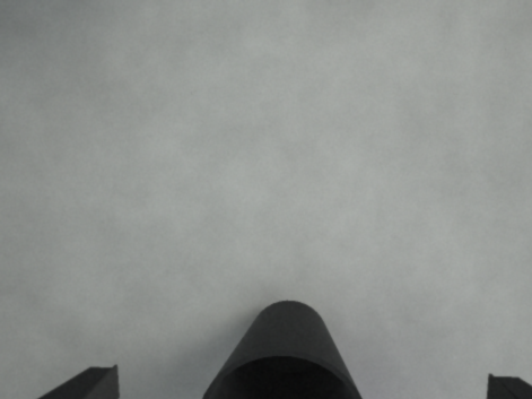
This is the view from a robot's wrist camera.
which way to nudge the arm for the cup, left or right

Left.

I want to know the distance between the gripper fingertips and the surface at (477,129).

228 mm.

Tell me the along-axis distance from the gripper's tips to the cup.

150 mm.

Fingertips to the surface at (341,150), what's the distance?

185 mm.

